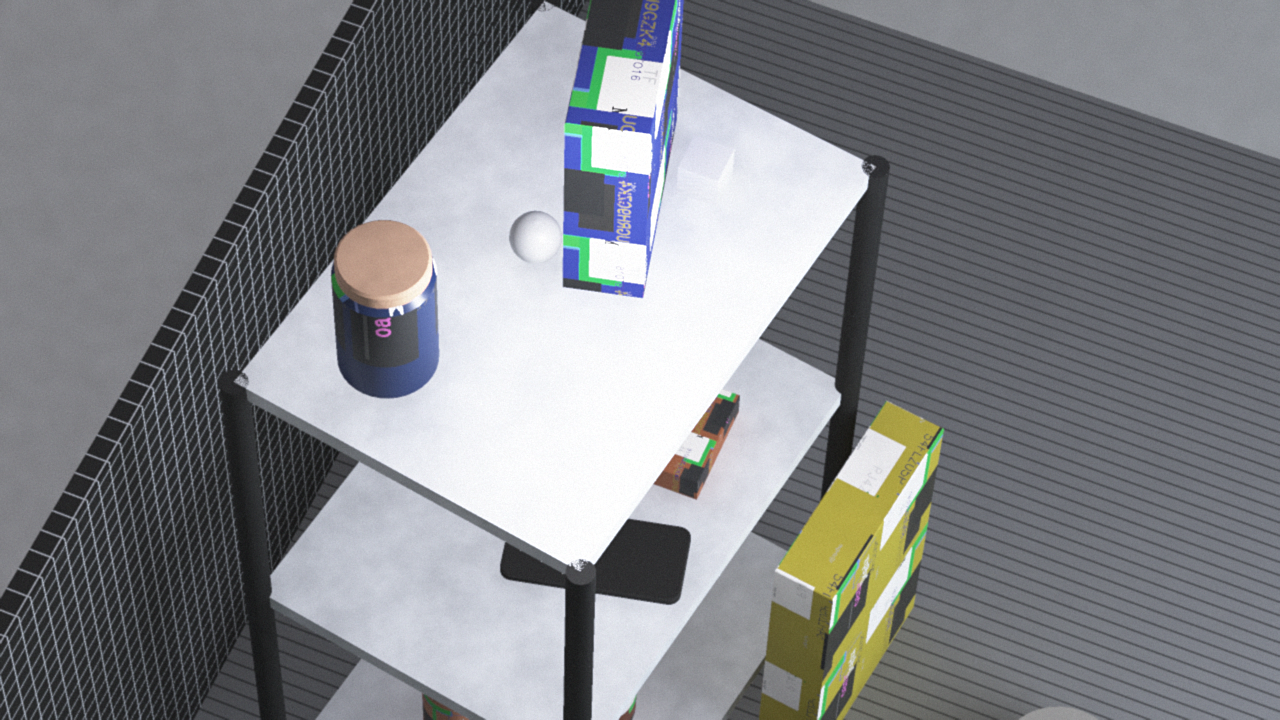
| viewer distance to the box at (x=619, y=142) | 2.69m |
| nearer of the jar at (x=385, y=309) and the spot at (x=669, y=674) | the jar at (x=385, y=309) |
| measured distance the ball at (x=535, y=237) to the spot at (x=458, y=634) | 0.38m |
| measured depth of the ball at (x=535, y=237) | 2.83m |
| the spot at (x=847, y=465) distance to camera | 3.16m |
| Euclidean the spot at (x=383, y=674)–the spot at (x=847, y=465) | 0.49m |
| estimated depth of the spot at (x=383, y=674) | 3.37m |
